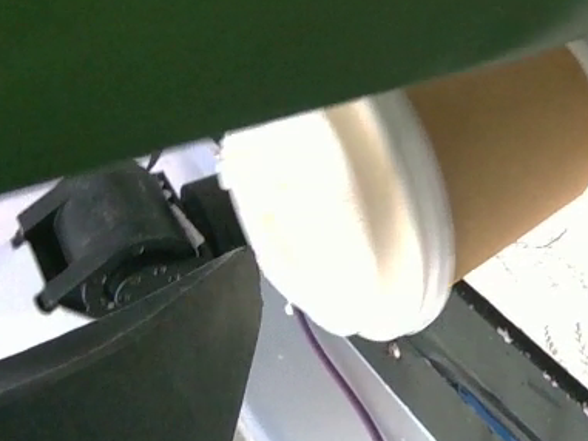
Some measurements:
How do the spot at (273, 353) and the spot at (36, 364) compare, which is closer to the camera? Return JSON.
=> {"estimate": "spot at (36, 364)"}
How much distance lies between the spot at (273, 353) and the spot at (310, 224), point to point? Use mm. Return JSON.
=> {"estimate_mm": 490}
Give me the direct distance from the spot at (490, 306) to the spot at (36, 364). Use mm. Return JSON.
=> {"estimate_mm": 240}
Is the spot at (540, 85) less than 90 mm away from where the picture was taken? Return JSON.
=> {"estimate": false}
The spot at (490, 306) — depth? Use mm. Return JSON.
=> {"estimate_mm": 300}
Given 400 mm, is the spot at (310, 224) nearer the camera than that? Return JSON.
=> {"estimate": true}
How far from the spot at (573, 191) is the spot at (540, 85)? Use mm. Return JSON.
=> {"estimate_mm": 40}
